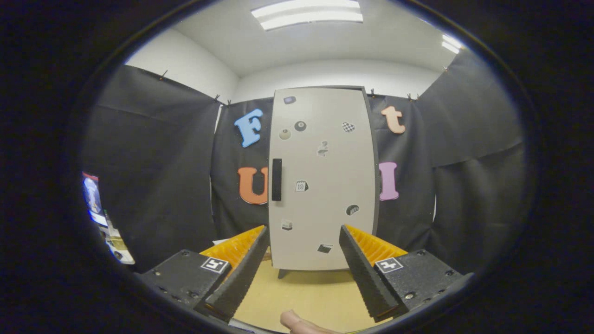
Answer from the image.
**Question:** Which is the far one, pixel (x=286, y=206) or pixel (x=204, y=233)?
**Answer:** pixel (x=204, y=233)

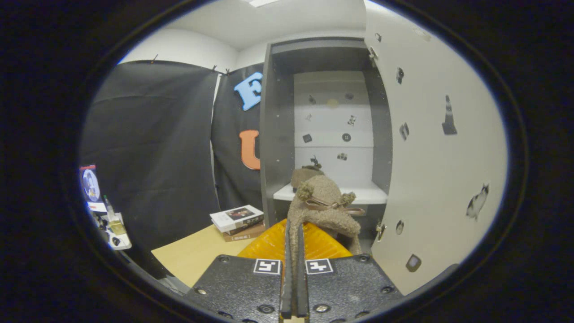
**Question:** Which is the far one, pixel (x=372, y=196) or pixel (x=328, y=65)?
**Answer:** pixel (x=328, y=65)

